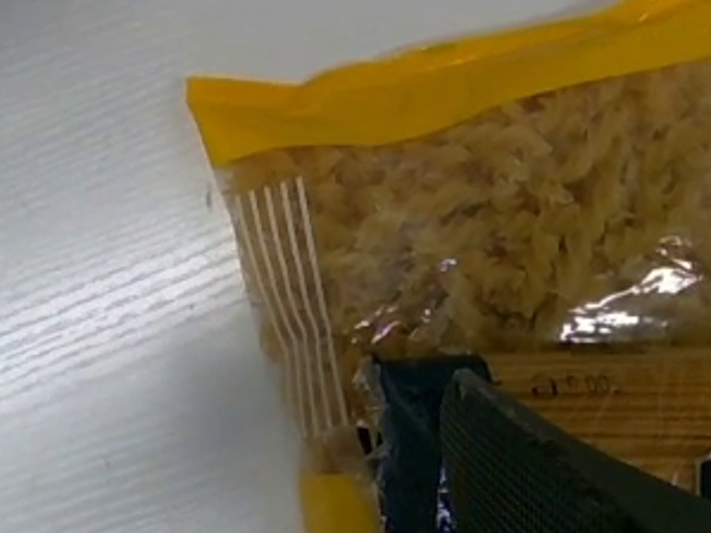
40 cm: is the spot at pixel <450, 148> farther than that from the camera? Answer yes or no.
no
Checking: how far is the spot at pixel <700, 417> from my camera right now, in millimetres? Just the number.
288
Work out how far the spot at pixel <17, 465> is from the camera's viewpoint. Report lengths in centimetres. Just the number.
33.1
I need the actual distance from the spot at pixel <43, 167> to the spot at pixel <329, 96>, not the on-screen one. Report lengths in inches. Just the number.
4.3
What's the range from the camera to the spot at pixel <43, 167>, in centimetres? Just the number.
33.5
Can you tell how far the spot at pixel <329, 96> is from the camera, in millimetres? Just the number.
336
